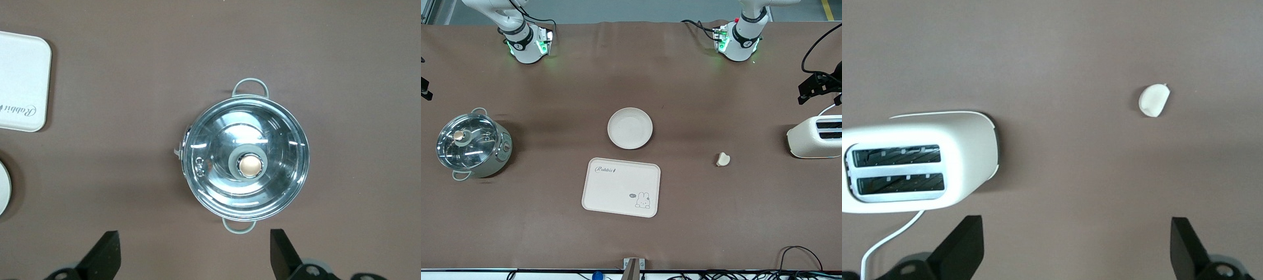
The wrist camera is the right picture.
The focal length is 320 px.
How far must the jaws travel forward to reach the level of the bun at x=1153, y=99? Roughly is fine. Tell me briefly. Approximately 427 millimetres.
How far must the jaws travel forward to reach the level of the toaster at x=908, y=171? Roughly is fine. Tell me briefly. Approximately 321 millimetres.
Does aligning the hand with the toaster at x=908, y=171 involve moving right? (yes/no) no
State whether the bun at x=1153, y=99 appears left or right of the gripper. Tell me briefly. From what I can see, right.
